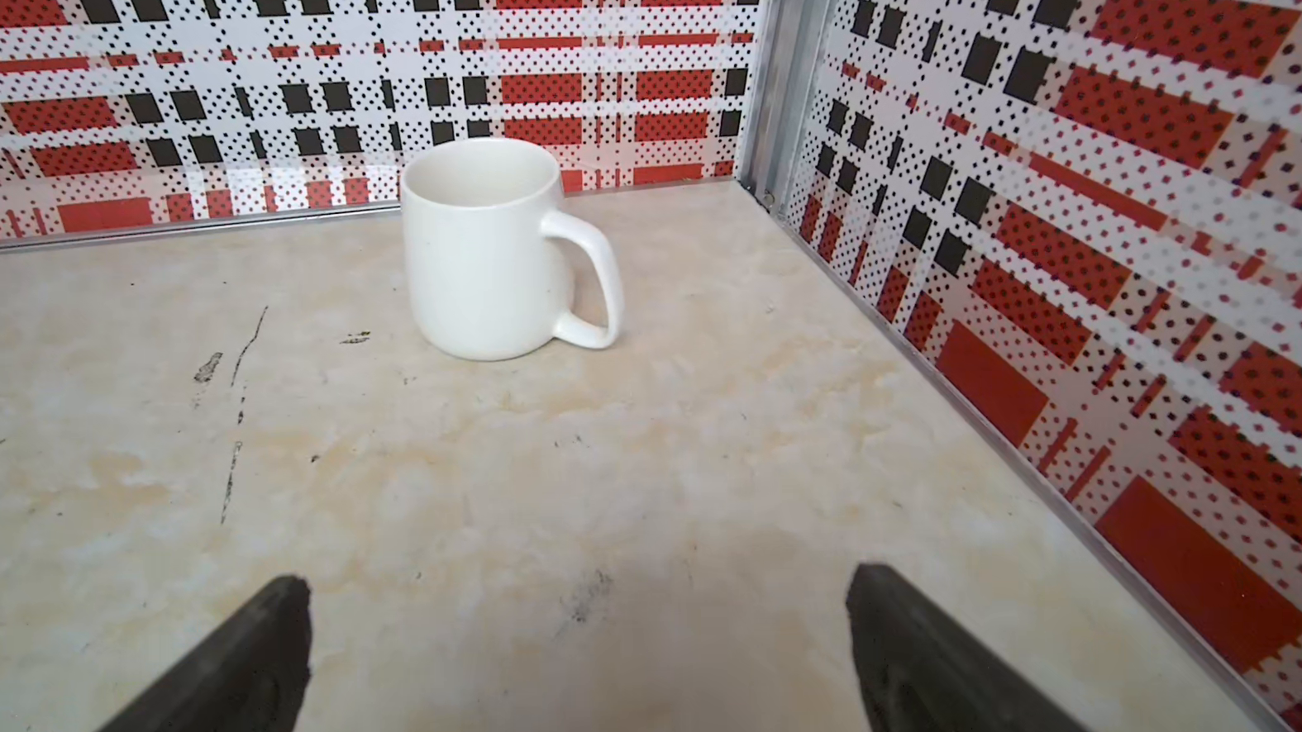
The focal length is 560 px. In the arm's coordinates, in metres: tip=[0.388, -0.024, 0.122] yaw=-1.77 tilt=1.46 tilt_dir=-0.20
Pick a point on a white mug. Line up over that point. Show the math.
White mug: pixel (488, 244)
Spot straight below the gripper: below the image
Offset right in the image: about -0.039 m
Offset up in the image: about 0.179 m
Image right, in the arm's axes = (cos(yaw), sin(yaw)) = (cos(-1.77), sin(-1.77)) = (-0.198, -0.980)
Image up, in the arm's axes = (-sin(yaw), cos(yaw)) = (0.980, -0.198)
Move = offset right * image right + offset up * image up = -0.039 * (-0.198, -0.980) + 0.179 * (0.980, -0.198) = (0.183, 0.003) m
Goal = tip + move = (0.388, -0.024) + (0.183, 0.003) = (0.571, -0.021) m
Length of the move = sqrt(0.183^2 + 0.003^2) = 0.183 m
Already lined up (within 0.02 m)? 0.183 >= 0.02, so no
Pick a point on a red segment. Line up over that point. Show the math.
Red segment: pixel (984, 378)
Spot straight below the gripper: below the image
Offset right in the image: about 0.246 m
Offset up in the image: about 0.201 m
Image right, in the arm's axes = (cos(yaw), sin(yaw)) = (cos(-1.77), sin(-1.77)) = (-0.198, -0.980)
Image up, in the arm's axes = (-sin(yaw), cos(yaw)) = (0.980, -0.198)
Move = offset right * image right + offset up * image up = 0.246 * (-0.198, -0.980) + 0.201 * (0.980, -0.198) = (0.148, -0.281) m
Goal = tip + move = (0.388, -0.024) + (0.148, -0.281) = (0.536, -0.305) m
Length of the move = sqrt(0.148^2 + (-0.281)^2) = 0.318 m
Already lined up (within 0.02 m)? 0.318 >= 0.02, so no
